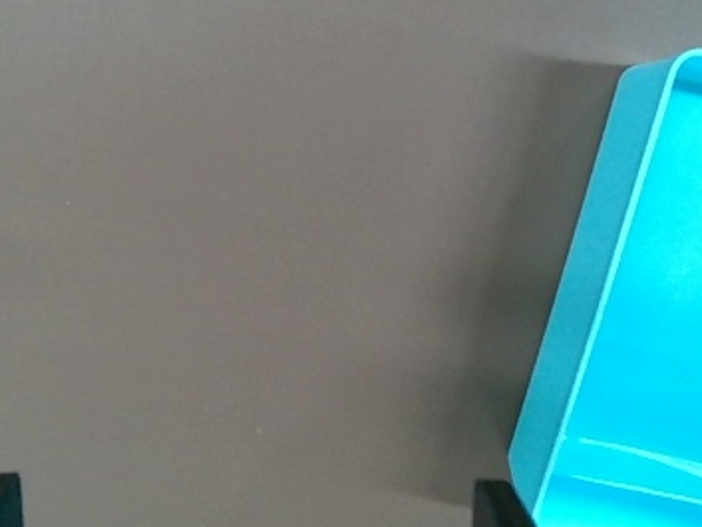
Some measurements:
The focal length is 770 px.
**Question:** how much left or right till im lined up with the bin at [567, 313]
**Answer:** right: 18.8 centimetres

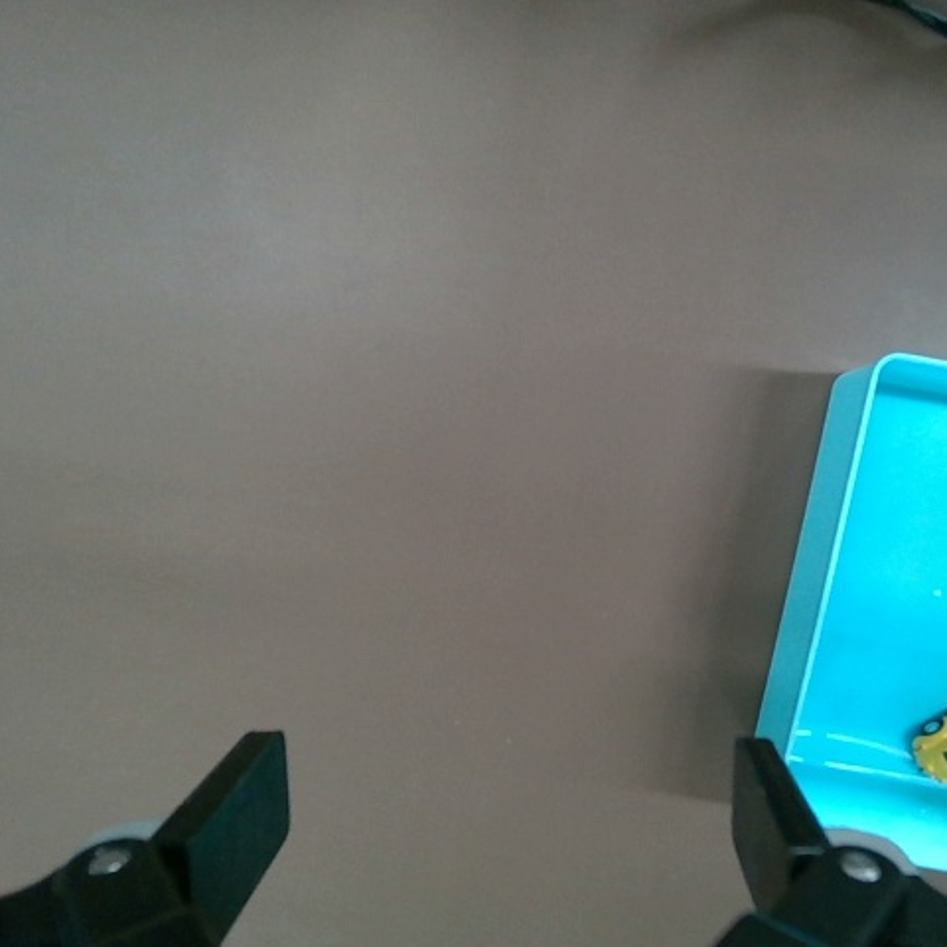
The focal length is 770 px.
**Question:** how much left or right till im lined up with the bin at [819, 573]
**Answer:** right: 17.5 centimetres

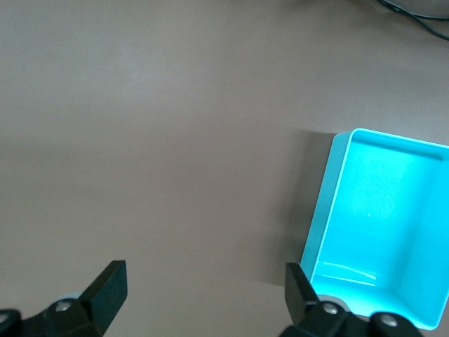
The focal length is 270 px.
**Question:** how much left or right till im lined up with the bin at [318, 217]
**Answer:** right: 19.3 centimetres

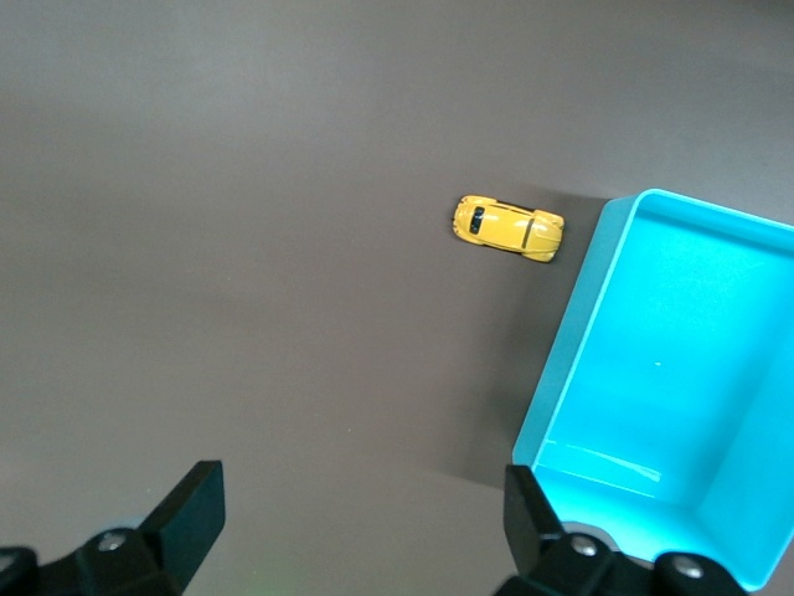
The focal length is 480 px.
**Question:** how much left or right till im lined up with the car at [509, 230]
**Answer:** right: 11.7 centimetres

